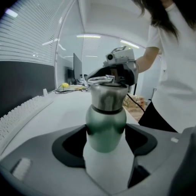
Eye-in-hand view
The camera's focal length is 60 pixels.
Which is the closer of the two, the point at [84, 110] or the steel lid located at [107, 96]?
The steel lid located at [107, 96] is in front.
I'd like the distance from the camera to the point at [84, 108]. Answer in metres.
The depth is 0.262 m.
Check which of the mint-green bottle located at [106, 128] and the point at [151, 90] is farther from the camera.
The point at [151, 90] is more distant.
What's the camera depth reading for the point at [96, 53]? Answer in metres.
It's roughly 1.429 m from the lens.
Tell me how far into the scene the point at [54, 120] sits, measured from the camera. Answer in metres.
Close to 0.173 m.
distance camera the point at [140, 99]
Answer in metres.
1.429 m, roughly.
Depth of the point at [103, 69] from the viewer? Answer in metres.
The depth is 0.148 m.
